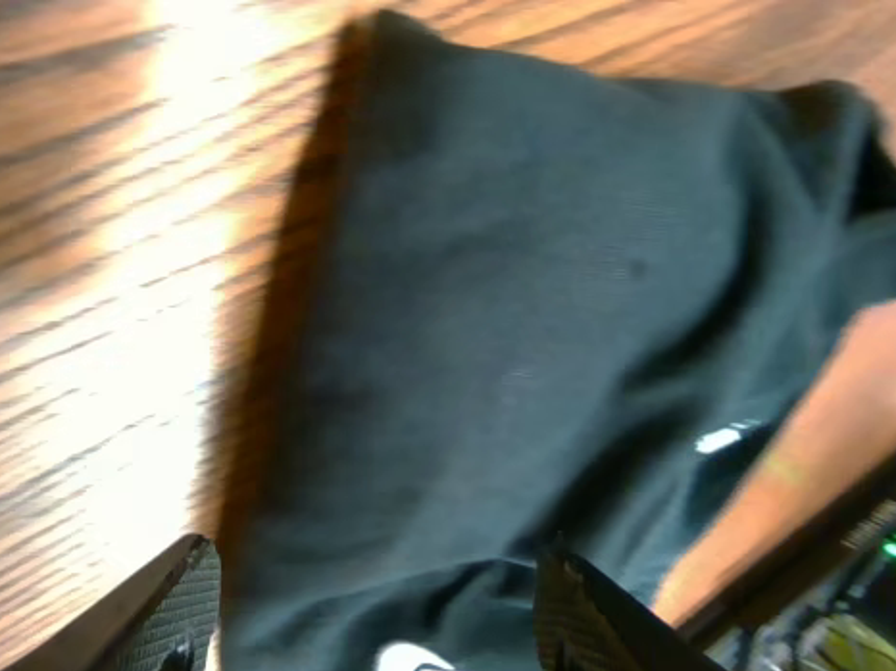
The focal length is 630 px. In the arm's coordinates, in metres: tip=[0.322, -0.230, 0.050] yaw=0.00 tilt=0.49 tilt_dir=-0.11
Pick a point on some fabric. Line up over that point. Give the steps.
Fabric: pixel (616, 243)
Spot straight below the gripper: (293, 443)
Gap right in the image ~ 0.065 m
Gap up in the image ~ 0.035 m
Image right, in the arm's axes = (cos(yaw), sin(yaw)) = (cos(0.00), sin(0.00)) = (1.000, 0.000)
Image up, in the arm's axes = (-sin(yaw), cos(yaw)) = (0.000, 1.000)
Move = gap right * image right + gap up * image up = 0.065 * (1.000, 0.000) + 0.035 * (0.000, 1.000) = (0.065, 0.035) m
Target = tip + move = (0.322, -0.230) + (0.065, 0.035) = (0.387, -0.195) m
Distance to move = sqrt(0.065**2 + 0.035**2) = 0.074 m
Lined up to begin with (within 0.02 m)? 0.074 >= 0.02, so no
